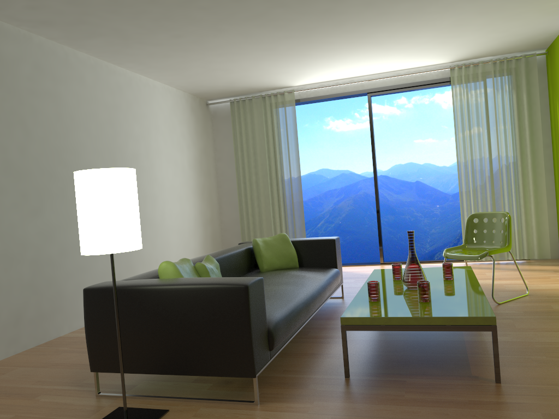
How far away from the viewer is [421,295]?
293 centimetres

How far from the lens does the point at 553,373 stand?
8.38 feet

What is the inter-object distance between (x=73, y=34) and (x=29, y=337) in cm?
262

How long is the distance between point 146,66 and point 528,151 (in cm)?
475

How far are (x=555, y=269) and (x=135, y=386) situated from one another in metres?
4.74

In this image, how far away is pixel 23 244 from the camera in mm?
3914

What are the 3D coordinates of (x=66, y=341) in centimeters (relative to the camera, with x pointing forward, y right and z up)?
(403, -177, -110)

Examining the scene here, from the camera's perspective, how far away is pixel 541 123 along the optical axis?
6.00 metres

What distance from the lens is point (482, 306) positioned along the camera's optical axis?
107 inches

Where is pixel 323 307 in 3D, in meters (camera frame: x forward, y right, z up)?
(4.49, 0.41, -0.91)

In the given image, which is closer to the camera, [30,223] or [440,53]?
[30,223]

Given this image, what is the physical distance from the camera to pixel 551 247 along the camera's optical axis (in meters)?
6.17

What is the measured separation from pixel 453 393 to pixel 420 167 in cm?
1070

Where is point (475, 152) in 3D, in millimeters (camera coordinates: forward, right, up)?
(6289, 2542, 741)

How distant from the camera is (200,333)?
251 centimetres

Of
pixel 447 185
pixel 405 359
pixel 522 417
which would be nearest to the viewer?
pixel 522 417

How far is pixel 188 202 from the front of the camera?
6.59 metres

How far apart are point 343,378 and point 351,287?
2.66 m

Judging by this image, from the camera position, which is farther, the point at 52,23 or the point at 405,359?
the point at 52,23

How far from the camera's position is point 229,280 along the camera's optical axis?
255cm

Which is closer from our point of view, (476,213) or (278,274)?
(278,274)

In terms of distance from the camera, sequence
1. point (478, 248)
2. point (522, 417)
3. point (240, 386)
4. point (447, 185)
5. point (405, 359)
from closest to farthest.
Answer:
point (522, 417), point (240, 386), point (405, 359), point (478, 248), point (447, 185)

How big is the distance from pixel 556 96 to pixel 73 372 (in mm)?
5820
